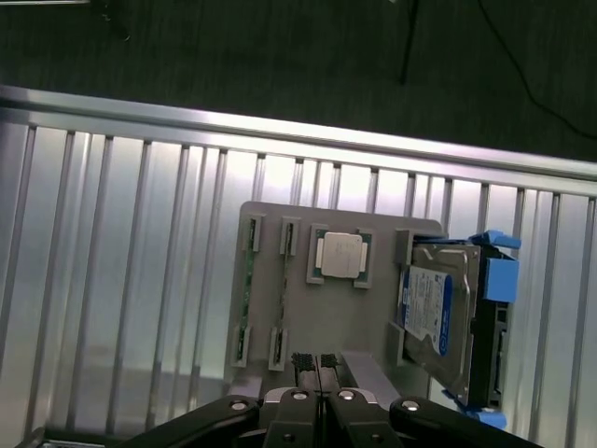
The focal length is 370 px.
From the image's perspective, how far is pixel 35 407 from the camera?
0.37m

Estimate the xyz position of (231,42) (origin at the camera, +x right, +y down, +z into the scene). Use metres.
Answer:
(-0.222, -0.627, 1.231)

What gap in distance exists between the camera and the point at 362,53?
1.25 metres

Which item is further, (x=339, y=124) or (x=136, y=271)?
(x=339, y=124)

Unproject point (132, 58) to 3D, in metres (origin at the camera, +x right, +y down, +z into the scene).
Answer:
(-0.553, -0.570, 1.220)

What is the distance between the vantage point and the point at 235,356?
13.74 inches

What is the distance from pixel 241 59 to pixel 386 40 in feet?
1.66

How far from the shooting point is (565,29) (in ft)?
4.26

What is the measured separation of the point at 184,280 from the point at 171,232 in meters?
0.05

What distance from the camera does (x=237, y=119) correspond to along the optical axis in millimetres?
383

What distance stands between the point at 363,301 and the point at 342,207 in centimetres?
9.9

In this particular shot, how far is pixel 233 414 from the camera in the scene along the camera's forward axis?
0.10 m

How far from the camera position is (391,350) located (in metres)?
0.36

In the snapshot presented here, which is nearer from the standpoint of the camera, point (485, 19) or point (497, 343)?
point (497, 343)

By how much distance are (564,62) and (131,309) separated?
62.92 inches

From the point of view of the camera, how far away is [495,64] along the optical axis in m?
1.28

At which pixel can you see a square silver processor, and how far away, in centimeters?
(339,255), 36.1 centimeters

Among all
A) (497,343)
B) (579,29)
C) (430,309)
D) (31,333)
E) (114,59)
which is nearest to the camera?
(497,343)

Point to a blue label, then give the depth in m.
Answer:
[437, 313], 0.278 m
